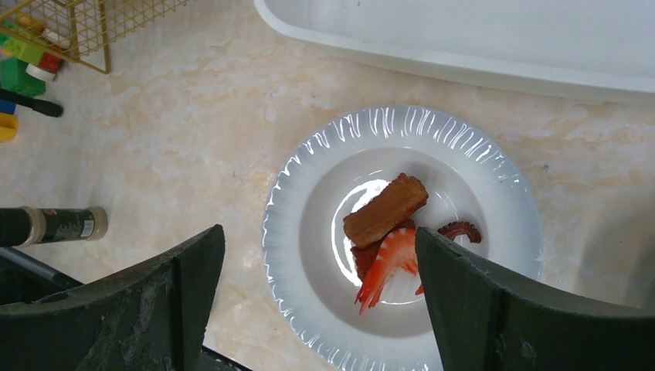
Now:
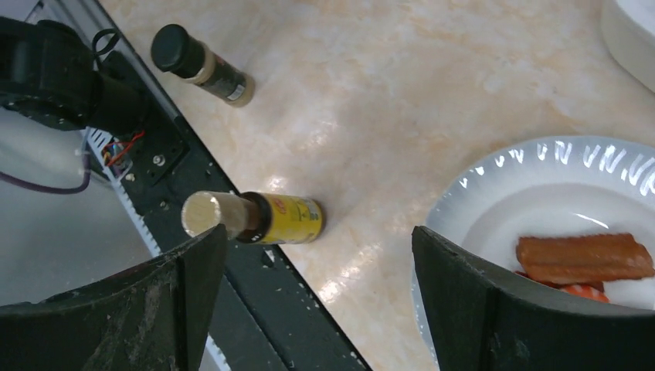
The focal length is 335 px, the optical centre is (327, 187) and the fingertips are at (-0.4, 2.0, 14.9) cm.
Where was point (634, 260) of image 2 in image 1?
[413, 191]
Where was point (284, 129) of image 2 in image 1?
[144, 235]
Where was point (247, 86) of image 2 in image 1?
[96, 218]
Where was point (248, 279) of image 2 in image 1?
out of view
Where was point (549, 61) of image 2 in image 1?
[298, 77]
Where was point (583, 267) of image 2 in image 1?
[386, 217]
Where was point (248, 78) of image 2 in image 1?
[95, 210]
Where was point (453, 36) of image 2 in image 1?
[228, 95]
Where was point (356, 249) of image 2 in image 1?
[244, 301]
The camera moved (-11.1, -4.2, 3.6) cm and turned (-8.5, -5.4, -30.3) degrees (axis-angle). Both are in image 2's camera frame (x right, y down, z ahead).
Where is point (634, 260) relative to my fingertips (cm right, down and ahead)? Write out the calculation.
In image 1: (413, 191)
Lens distortion: small
Without the rotation = (413, 191) rotated by (8.5, 5.4, 30.3) degrees = (445, 195)
Shift in x = 445 − 634 = -189 px
Pixels from centre = 445 − 327 = 118 px
Depth = (focal length × move right − pixels from centre × move ahead) / shift = (335 × (-11.1) − 118 × 3.6) / (-189) = (-3718.5 − 424.8) / (-189) = -4143.3 / (-189) = 21.9 cm
Right of the camera ≈ 20.4 cm
Down from the camera ≈ 4.8 cm
From the fingertips = (right, down, depth) − fingertips = (20.4, 4.8, 21.9) − (-0.4, 2.0, 14.9) = (20.8, 2.8, 7.0) cm
Would closing now pinch that exact spot? no
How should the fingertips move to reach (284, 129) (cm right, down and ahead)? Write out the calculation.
In image 1: (144, 235)
Lens distortion: small
Without the rotation = (144, 235) rotated by (8.5, 5.4, 30.3) degrees = (194, 99)
Shift in x = 194 − 284 = -90 px
Pixels from centre = 194 − 327 = -133 px
Depth = (focal length × move right − pixels from centre × move ahead) / shift = (335 × (-11.1) − (-133) × 3.6) / (-90) = (-3718.5 − (-478.8)) / (-90) = -3239.7 / (-90) = 36.0 cm
Right of the camera = (x − centre x) × depth / focal length = (284 − 327) × 36.0 / 335 = -4.6 cm
Down from the camera = (y − centre y) × depth / focal length = (129 − 187) × 36.0 / 335 = -6.2 cm
From the fingertips = (right, down, depth) − fingertips = (-4.6, -6.2, 36.0) − (-0.4, 2.0, 14.9) = (-4.2, -8.2, 21.1) cm
Would closing now pinch that exact spot? no
